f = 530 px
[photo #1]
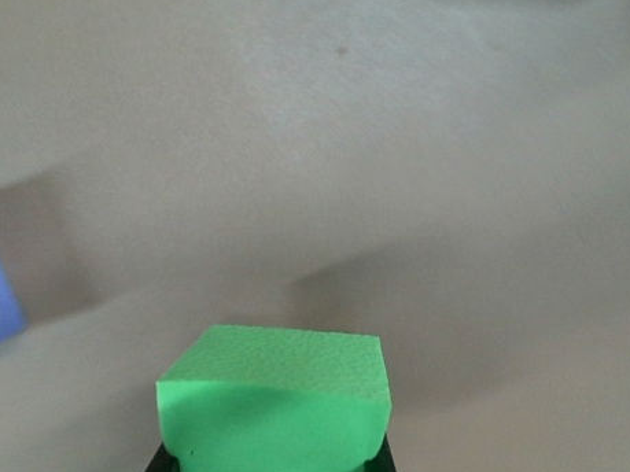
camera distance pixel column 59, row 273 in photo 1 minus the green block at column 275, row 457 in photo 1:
89 millimetres
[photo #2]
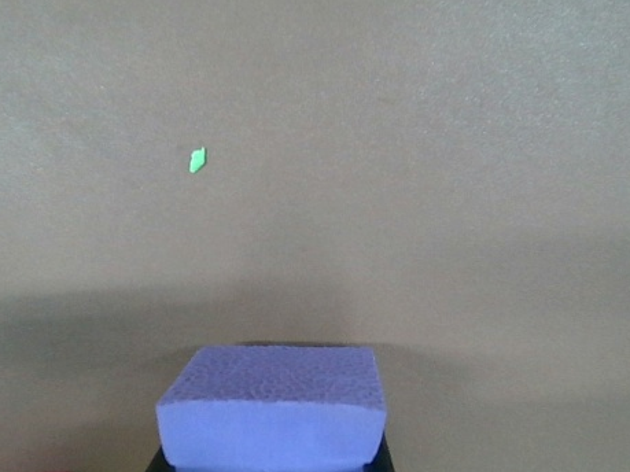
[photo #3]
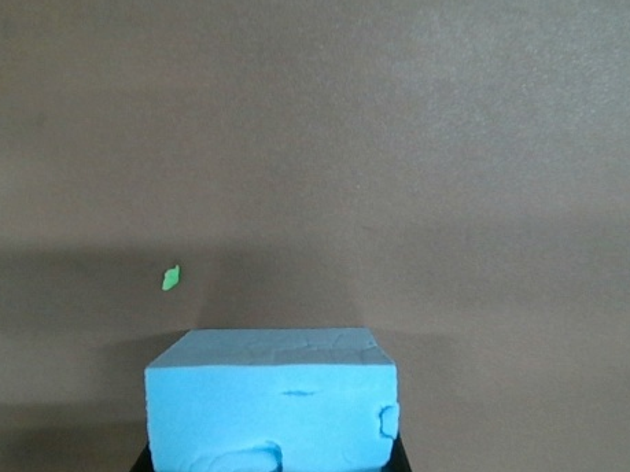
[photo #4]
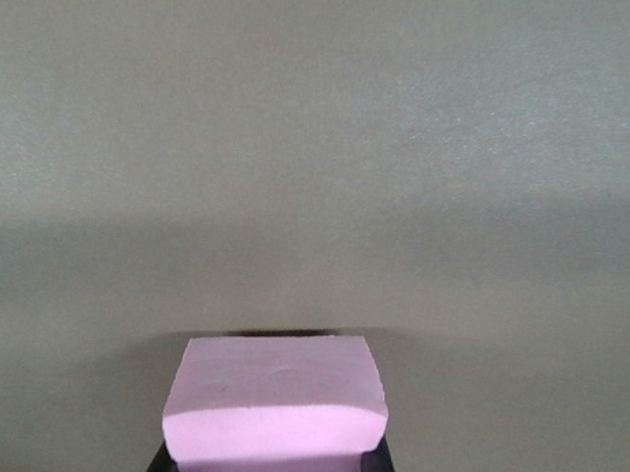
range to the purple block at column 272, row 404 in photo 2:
120 millimetres
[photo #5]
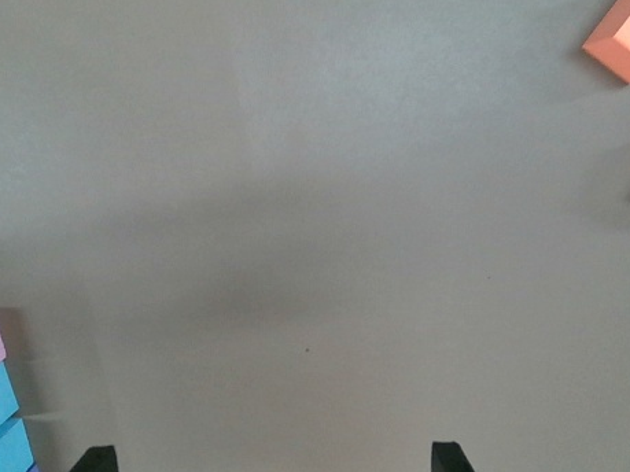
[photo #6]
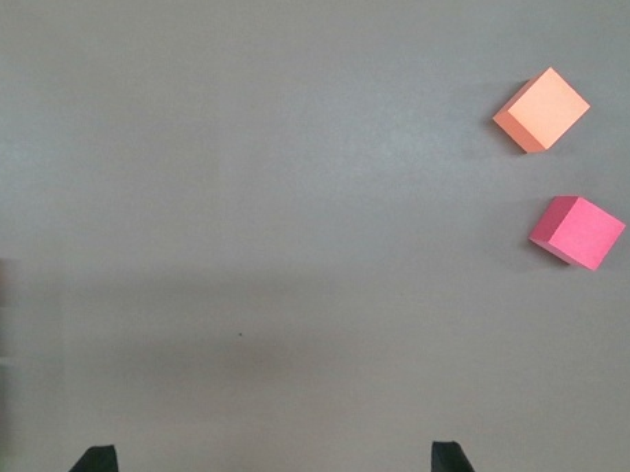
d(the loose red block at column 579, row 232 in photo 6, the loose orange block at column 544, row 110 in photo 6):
136 millimetres
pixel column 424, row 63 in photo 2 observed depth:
188 millimetres
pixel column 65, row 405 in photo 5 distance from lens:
583 millimetres
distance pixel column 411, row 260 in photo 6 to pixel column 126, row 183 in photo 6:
354 millimetres
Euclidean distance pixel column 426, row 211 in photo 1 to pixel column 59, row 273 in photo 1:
153 millimetres
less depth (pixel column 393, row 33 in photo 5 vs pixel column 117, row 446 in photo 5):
Pixel column 393, row 33 in photo 5
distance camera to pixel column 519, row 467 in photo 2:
198 millimetres
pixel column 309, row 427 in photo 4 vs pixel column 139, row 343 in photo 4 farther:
Pixel column 139, row 343 in photo 4
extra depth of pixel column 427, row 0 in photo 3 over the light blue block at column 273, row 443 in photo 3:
50 millimetres
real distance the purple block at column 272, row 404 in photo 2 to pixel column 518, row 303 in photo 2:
112 millimetres
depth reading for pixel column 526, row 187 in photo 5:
518 millimetres
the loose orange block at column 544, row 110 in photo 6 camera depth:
560 millimetres
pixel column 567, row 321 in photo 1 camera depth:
224 millimetres
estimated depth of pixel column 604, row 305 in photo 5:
539 millimetres
